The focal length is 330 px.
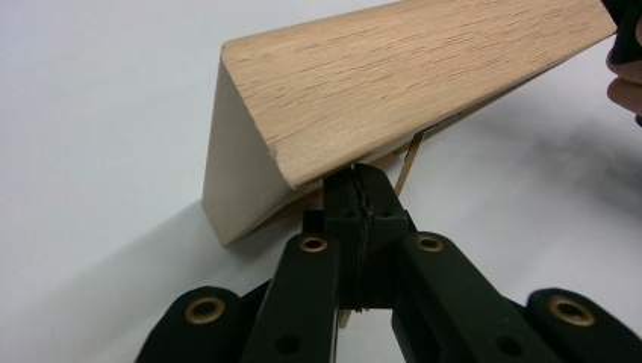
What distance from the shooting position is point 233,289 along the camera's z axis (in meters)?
0.15

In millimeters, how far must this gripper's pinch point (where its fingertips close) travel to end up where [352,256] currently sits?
39

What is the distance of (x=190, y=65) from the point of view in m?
0.23

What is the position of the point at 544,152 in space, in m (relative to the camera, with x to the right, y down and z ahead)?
(0.160, -0.022, 0.235)

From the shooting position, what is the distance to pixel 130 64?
0.747 ft

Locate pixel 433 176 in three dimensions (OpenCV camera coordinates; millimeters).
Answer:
(71, -4, 206)

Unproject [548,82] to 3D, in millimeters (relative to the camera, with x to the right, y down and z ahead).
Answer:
(202, -88, 289)

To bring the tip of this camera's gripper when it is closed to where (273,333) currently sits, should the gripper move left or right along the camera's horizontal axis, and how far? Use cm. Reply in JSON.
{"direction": "left", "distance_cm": 1.7}

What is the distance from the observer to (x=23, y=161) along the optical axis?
173 mm

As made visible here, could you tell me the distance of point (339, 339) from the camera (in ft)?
0.47

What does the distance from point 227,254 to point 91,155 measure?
0.10 m

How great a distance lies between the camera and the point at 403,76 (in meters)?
0.07

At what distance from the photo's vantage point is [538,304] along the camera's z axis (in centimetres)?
5.4

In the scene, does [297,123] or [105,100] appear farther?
[105,100]

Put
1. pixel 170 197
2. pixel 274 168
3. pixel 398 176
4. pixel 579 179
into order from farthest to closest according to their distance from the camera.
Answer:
pixel 579 179, pixel 398 176, pixel 170 197, pixel 274 168

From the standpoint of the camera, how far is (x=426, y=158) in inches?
8.43

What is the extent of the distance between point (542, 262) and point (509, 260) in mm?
20

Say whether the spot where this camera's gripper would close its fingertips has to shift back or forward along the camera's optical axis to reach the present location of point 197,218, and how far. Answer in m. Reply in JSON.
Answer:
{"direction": "forward", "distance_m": 0.054}

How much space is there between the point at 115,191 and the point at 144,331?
75 millimetres

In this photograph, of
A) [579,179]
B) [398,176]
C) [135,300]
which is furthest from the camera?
[579,179]

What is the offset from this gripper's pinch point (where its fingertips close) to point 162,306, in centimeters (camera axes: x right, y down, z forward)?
(-7.8, 4.6, 2.8)

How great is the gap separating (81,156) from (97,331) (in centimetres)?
9.8

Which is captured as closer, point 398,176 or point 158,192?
point 158,192

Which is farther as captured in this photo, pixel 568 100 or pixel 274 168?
pixel 568 100

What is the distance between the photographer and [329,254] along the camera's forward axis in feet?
0.22

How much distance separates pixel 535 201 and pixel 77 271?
0.25 m

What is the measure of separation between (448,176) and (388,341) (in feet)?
0.36
